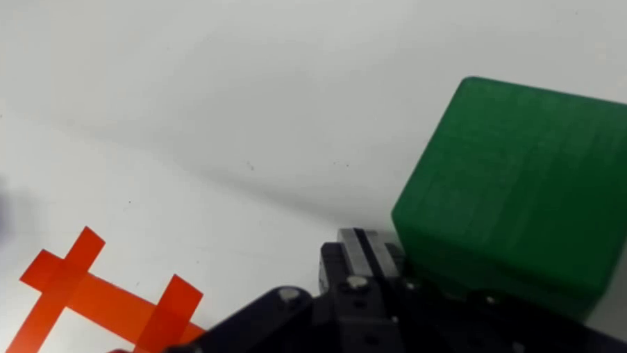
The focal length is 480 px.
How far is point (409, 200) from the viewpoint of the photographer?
12.9cm

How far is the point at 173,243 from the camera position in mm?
204

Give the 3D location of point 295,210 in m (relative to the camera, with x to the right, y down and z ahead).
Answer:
(-0.008, 0.014, 0.195)

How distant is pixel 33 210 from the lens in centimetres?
24.2

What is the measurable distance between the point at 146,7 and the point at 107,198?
14.0cm

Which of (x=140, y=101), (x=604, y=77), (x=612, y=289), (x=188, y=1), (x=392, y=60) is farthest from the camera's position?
(x=188, y=1)

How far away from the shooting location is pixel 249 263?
189 millimetres

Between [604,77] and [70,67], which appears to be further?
[70,67]

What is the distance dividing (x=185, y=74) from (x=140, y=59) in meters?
0.040

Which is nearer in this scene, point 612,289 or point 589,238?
point 589,238

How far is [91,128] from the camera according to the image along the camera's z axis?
0.856ft

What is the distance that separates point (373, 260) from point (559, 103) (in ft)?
0.207

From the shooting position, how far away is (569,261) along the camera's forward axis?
11.0cm

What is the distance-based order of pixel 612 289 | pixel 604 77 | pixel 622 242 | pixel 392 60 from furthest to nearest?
pixel 392 60
pixel 604 77
pixel 612 289
pixel 622 242

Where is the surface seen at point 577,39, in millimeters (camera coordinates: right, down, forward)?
(100, -52, 197)

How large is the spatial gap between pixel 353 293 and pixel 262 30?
17.9 cm

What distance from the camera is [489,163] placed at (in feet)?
0.417

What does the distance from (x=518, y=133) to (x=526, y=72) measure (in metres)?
0.079

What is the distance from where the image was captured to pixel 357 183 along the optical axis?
192mm

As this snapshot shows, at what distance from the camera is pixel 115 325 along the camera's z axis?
0.630 feet

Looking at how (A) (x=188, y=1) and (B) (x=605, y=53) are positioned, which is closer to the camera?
(B) (x=605, y=53)

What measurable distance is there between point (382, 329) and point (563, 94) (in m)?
0.079

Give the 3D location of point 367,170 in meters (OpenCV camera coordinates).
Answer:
(0.021, -0.002, 0.195)
